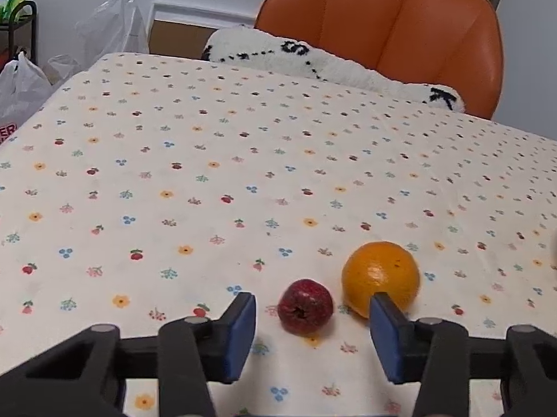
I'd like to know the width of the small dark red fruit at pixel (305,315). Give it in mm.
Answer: 24 millimetres
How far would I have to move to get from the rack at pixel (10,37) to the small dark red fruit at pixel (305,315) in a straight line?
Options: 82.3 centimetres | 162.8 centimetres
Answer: 162.8 centimetres
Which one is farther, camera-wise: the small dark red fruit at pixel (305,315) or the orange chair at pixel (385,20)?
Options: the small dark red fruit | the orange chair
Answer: the orange chair
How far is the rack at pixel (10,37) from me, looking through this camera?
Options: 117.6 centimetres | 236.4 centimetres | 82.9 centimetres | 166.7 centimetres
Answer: 117.6 centimetres
